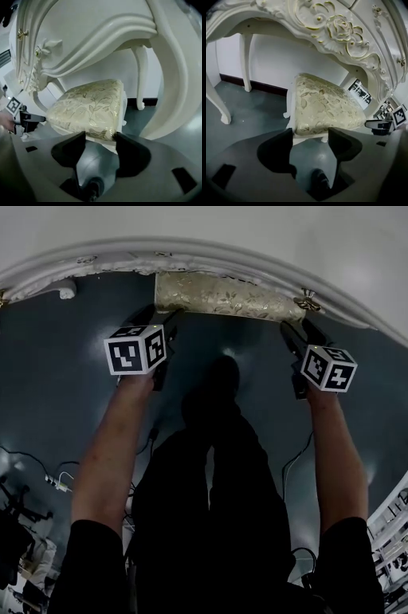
Query: Find the real distance, not the image one, between the spot at (360, 72) and the spot at (260, 116). (in cm) A rough figure will do. Use a full sentence.
Result: Measured in 3D, the distance from the spot at (360, 72) to the spot at (260, 116) is 88 centimeters.
Query: Find the real distance, not the image one, between the spot at (284, 68) and the spot at (267, 74). (in cm) A rough figure will do. Use a full sentence.
Result: Measured in 3D, the distance from the spot at (284, 68) to the spot at (267, 74) is 18 centimeters.
Query: Find the real distance, not the image one, between the spot at (358, 69) and the spot at (362, 88). (in cm) A rough figure will do. Use a full sentence.
Result: Measured in 3D, the distance from the spot at (358, 69) to the spot at (362, 88) is 557 centimeters.
Query: farther from camera: the spot at (358, 69) or the spot at (267, 74)? Use a full sentence.
Result: Depth comparison of the spot at (358, 69) and the spot at (267, 74): the farther is the spot at (267, 74).
